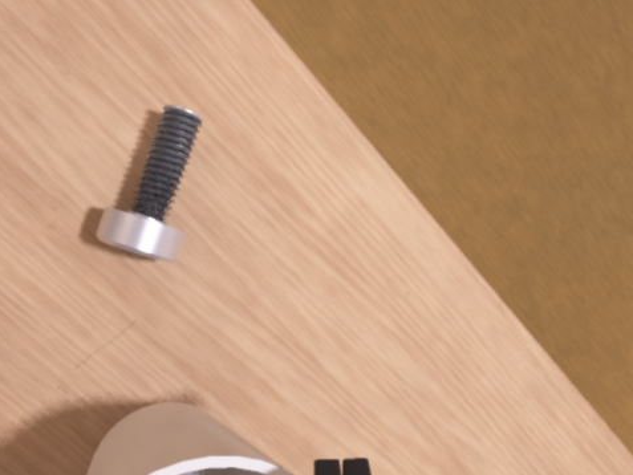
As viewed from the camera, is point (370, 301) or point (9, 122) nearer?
point (9, 122)

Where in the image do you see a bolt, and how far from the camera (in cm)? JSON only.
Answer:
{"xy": [155, 191], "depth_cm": 20.4}

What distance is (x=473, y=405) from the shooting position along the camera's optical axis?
0.937 ft

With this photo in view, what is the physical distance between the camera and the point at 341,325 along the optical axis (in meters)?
0.257

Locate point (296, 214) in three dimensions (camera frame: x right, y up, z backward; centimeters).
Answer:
(-0.9, 1.0, -24.6)

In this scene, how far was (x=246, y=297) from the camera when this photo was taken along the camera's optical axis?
0.784 ft

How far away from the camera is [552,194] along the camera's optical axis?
4.832 ft

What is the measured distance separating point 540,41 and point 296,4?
2.125 feet

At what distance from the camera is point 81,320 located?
215 mm

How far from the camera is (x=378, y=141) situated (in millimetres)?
1279

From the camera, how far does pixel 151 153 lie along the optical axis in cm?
20.4

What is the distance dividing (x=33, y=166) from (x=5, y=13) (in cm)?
5.5

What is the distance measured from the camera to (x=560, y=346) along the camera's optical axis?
4.938 ft

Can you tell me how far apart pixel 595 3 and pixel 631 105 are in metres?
0.287

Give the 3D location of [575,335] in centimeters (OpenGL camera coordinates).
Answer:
(67.9, -25.7, -152.2)

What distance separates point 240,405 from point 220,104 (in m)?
0.127

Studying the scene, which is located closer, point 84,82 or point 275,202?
point 84,82
